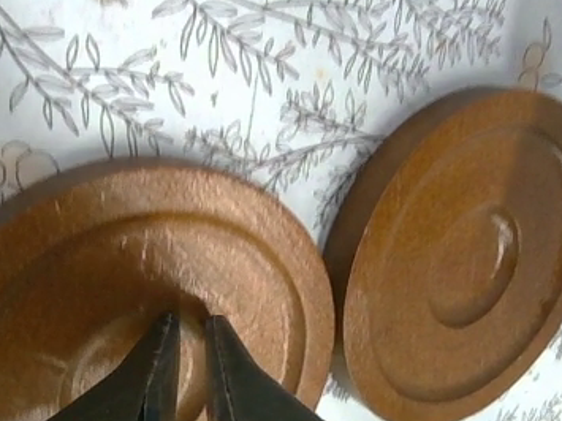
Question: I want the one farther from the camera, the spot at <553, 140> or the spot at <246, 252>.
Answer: spot at <553, 140>

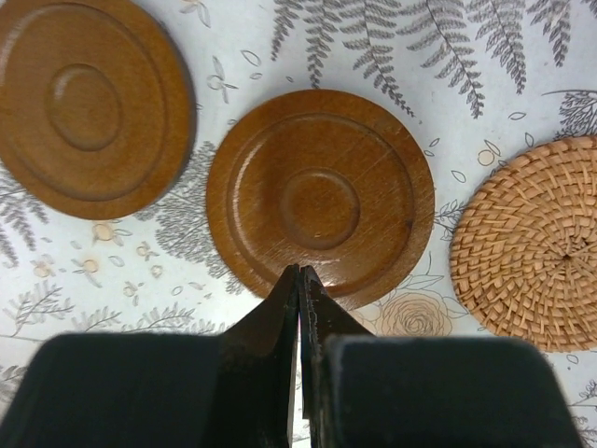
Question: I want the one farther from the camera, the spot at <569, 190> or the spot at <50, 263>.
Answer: spot at <50, 263>

